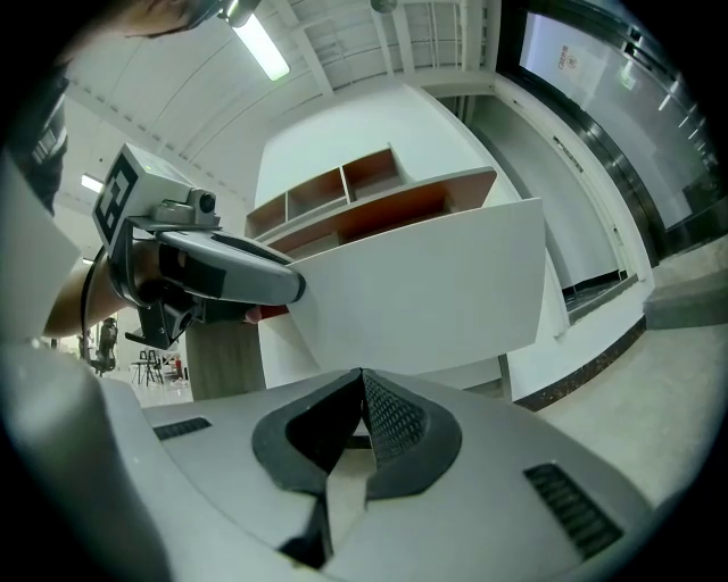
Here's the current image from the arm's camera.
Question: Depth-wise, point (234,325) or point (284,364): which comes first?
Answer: Point (234,325).

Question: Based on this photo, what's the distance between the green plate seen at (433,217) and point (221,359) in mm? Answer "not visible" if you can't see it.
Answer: not visible

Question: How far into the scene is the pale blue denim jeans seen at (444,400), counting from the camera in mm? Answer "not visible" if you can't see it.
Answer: not visible

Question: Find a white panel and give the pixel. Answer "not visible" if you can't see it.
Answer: (421,296)

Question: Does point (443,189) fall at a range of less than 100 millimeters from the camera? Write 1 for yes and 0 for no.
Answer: 0

